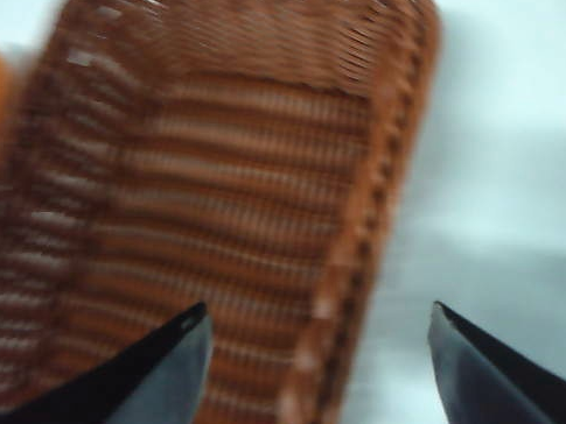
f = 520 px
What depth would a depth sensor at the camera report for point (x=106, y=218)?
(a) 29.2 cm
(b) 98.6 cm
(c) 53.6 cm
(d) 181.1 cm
(a) 29.2 cm
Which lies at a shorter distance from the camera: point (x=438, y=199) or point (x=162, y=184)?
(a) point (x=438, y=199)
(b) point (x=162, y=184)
(a) point (x=438, y=199)
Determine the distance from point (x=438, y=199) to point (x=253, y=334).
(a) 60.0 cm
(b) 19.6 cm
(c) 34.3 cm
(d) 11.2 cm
(d) 11.2 cm
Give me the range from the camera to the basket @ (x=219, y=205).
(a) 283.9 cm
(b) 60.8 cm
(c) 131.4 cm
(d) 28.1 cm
(d) 28.1 cm
